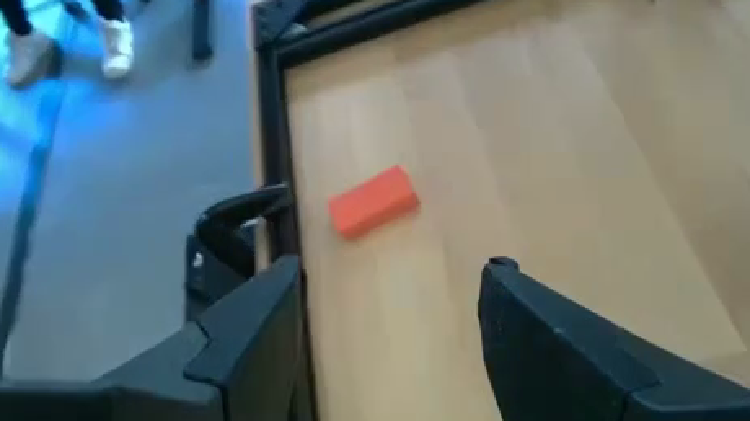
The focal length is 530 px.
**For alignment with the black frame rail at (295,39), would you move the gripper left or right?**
Left.

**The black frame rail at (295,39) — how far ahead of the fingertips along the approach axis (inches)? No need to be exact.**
Roughly 16 in.

